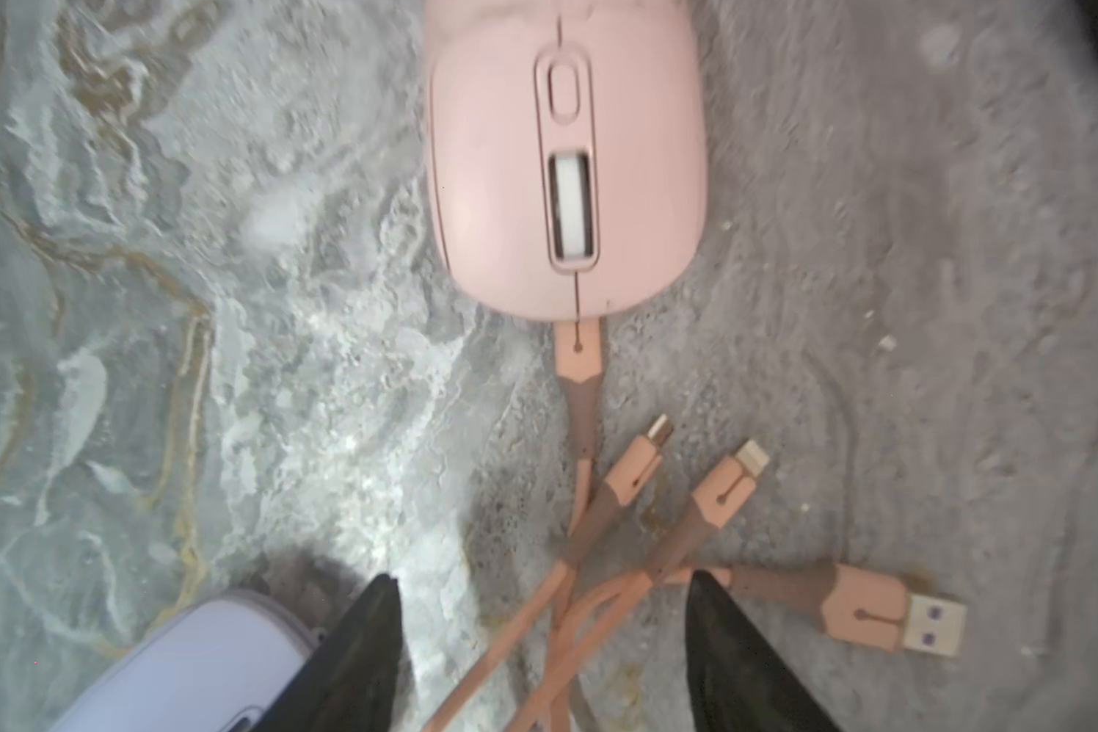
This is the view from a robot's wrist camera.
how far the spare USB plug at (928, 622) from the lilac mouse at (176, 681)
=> Roughly 6.1in
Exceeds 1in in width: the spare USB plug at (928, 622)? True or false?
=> False
